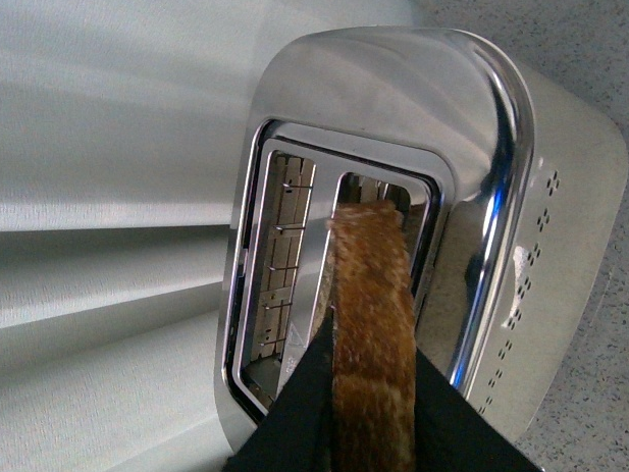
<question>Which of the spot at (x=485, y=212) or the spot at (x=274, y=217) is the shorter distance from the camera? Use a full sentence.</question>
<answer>Depth-wise, of the spot at (x=485, y=212) and the spot at (x=274, y=217), the nearer is the spot at (x=485, y=212).</answer>
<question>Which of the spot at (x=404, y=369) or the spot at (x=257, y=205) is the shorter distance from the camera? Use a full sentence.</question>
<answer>Depth-wise, of the spot at (x=404, y=369) and the spot at (x=257, y=205), the nearer is the spot at (x=404, y=369).</answer>
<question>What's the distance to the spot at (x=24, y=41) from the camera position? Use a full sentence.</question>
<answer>Along the camera's viewing axis, the spot at (x=24, y=41) is 0.217 m out.</answer>
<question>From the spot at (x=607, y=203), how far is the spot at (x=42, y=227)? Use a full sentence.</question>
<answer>The distance separating the spot at (x=607, y=203) and the spot at (x=42, y=227) is roughly 0.307 m.</answer>
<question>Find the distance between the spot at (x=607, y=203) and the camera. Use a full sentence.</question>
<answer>The spot at (x=607, y=203) appears at a camera distance of 0.209 m.</answer>
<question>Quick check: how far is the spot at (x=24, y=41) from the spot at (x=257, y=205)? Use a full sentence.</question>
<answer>Going straight from the spot at (x=24, y=41) to the spot at (x=257, y=205) covers 0.154 m.</answer>
